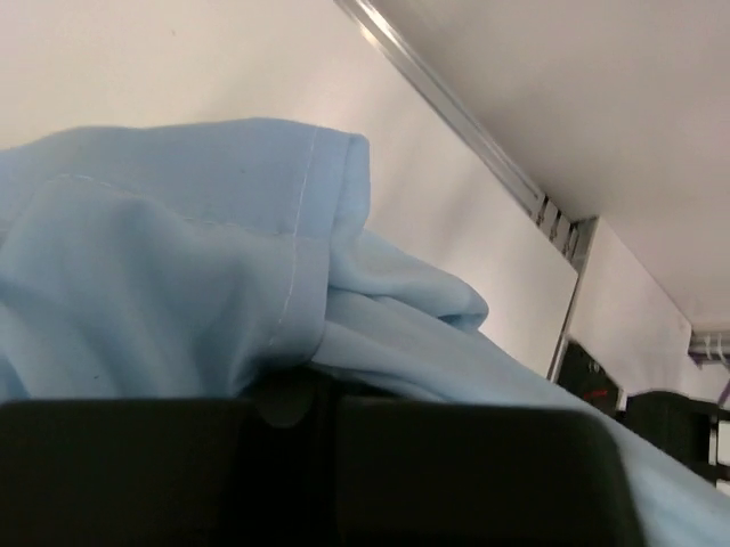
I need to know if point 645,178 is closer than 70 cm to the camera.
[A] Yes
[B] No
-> [A]
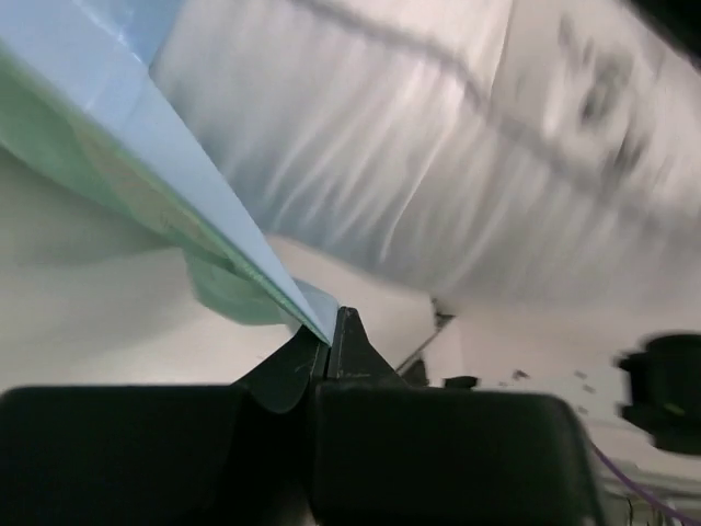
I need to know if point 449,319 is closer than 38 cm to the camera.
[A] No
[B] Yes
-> [A]
